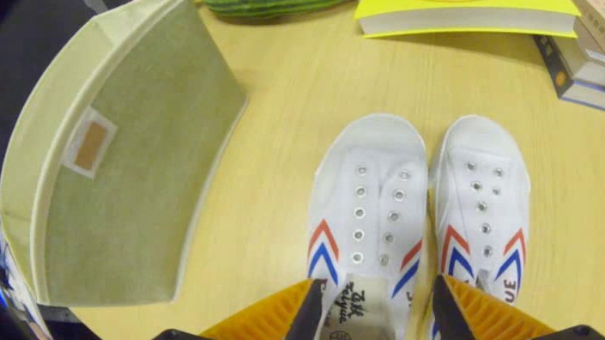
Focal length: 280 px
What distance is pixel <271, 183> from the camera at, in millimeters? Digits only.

260

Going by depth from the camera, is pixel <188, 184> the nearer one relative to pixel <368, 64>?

Yes.

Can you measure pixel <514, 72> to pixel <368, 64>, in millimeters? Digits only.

175

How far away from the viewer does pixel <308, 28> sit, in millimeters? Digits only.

349

